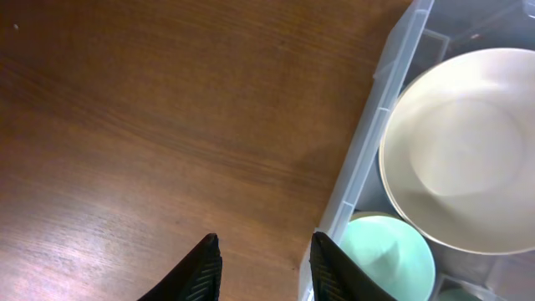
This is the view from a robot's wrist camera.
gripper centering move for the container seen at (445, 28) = 213 mm to the right, 62 mm up
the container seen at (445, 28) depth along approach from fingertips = 287 mm
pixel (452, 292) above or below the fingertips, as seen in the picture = below
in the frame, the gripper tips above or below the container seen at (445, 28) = below
